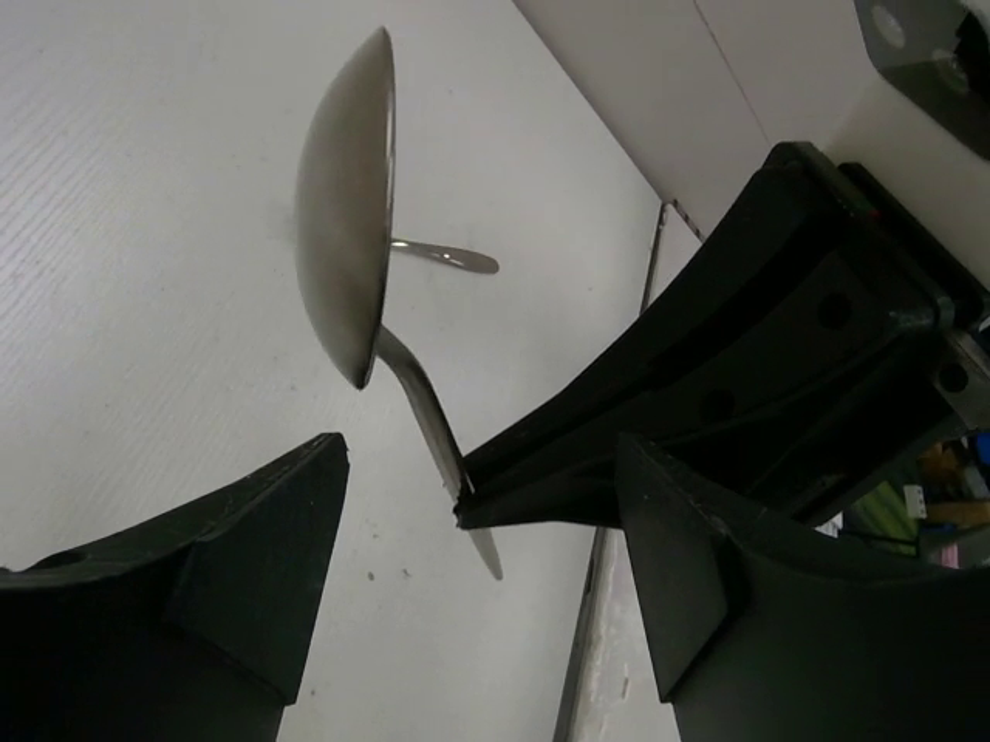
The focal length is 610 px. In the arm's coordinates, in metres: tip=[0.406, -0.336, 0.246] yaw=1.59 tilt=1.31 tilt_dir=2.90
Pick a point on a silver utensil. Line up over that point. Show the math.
Silver utensil: at (345, 181)
Where the gripper would land: (450, 451)
Offset right in the picture ≈ -0.057 m
Offset up in the picture ≈ 0.031 m
Picture right, in the arm's axes = (cos(yaw), sin(yaw)) = (cos(1.59), sin(1.59)) = (-0.019, 1.000)
Picture up, in the arm's axes = (-sin(yaw), cos(yaw)) = (-1.000, -0.019)
Move = offset right × picture right + offset up × picture up = -0.057 × (-0.019, 1.000) + 0.031 × (-1.000, -0.019) = (-0.030, -0.058) m
New position = tip + move = (0.406, -0.336) + (-0.030, -0.058) = (0.376, -0.394) m
Length of the move = √((-0.030)² + (-0.058)²) = 0.065 m
Lined up already (within 0.02 m)? 0.065 ≥ 0.02, so no
